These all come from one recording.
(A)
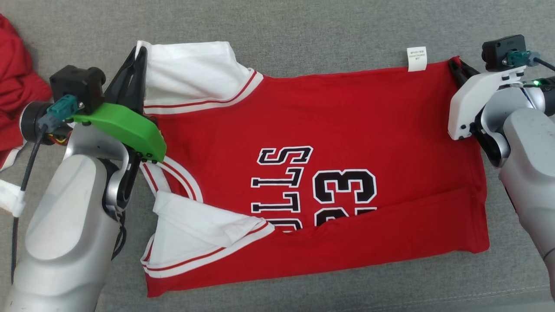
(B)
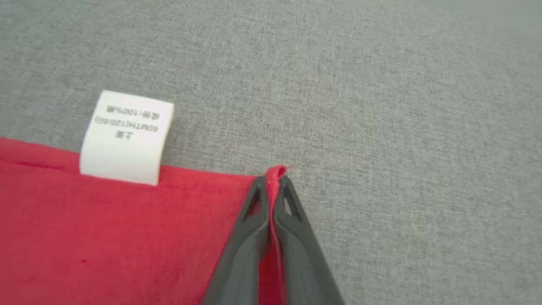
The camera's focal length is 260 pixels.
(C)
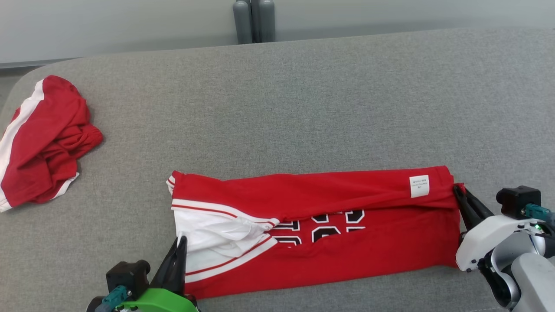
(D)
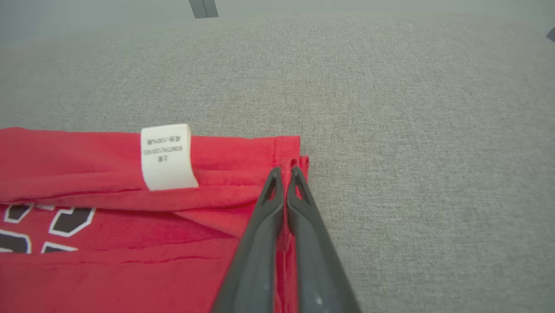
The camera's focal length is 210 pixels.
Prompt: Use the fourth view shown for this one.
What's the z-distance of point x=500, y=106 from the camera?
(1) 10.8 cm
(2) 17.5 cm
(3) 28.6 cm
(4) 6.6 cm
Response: (2)

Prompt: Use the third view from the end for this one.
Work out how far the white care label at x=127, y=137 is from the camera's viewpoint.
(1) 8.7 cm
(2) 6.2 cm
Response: (1)

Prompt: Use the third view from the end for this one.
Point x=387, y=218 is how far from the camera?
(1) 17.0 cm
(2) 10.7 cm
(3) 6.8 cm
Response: (2)

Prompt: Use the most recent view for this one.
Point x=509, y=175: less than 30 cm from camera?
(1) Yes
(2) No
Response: (1)

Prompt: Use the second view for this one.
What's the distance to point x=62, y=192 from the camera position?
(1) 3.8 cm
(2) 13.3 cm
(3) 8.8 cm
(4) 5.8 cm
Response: (3)

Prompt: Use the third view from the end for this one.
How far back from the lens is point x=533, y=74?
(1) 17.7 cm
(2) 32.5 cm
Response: (1)

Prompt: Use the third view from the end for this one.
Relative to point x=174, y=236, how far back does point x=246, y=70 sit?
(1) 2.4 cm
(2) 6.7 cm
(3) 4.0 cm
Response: (3)

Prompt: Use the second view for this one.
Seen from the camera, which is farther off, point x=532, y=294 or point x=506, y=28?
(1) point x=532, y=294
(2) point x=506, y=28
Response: (2)

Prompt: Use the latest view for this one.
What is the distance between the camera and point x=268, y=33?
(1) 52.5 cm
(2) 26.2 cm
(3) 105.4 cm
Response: (2)

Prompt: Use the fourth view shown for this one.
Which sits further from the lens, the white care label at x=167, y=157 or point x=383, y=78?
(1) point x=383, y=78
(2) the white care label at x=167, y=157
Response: (1)

